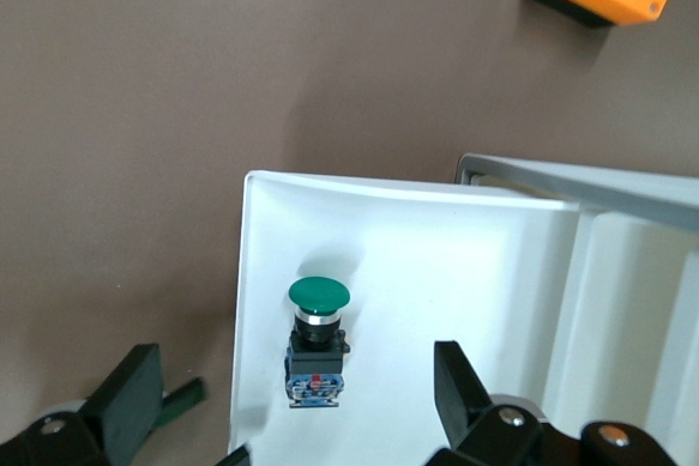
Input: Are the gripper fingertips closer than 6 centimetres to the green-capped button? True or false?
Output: false
